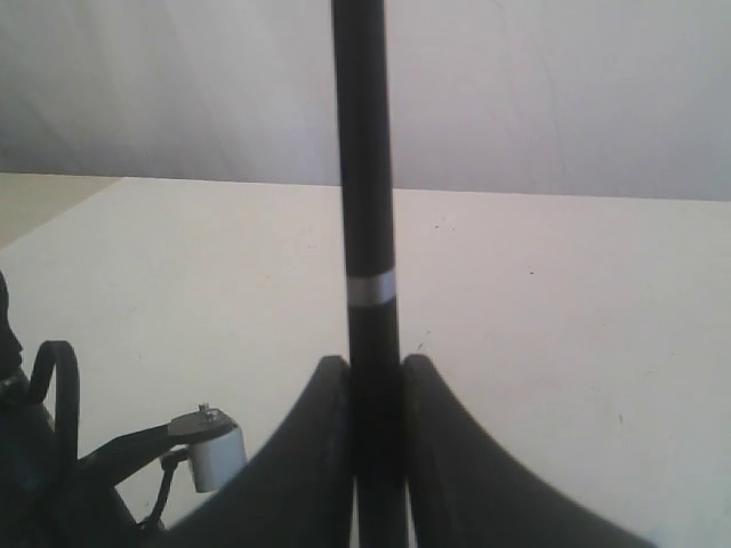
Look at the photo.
Q: Looking at this photo, is the surface at x=207, y=489 farther from the camera than the brush at pixel x=368, y=207?
A: Yep.
Q: Estimate the camera's range to the surface at x=537, y=367.
A: 15.7 in.
Q: Which is at a greater distance from the camera, the surface at x=160, y=395 or the surface at x=243, y=230?
A: The surface at x=243, y=230.
Q: Range to the surface at x=543, y=383?
A: 15.2 in.
Q: is the surface at x=522, y=188 further away than 58 in from cam
A: Nope.
Q: Work out how far the surface at x=608, y=107 is from the camera's viewpoint.
A: 23.7 in.
Q: So how far is the brush at pixel x=368, y=207 from the surface at x=543, y=383?
A: 13.0 in.
